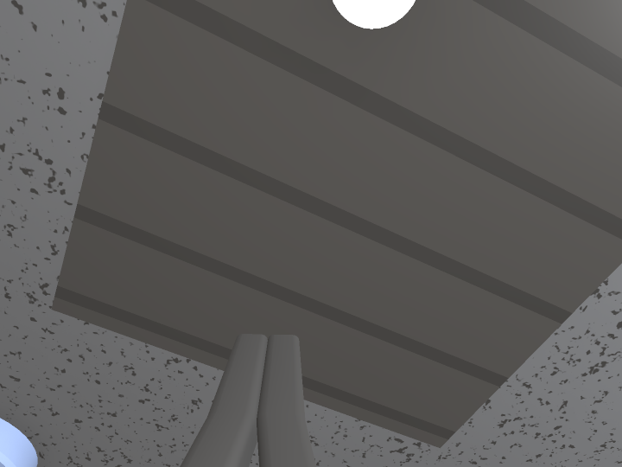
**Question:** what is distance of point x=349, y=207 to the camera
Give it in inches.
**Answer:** about 9in

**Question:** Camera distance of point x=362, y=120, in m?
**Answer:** about 0.20m

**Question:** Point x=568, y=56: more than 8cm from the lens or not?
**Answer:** yep

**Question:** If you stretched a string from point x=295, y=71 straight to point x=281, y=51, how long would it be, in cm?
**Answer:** about 1cm

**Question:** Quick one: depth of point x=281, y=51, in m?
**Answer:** about 0.19m

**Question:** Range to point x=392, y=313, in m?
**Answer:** about 0.25m

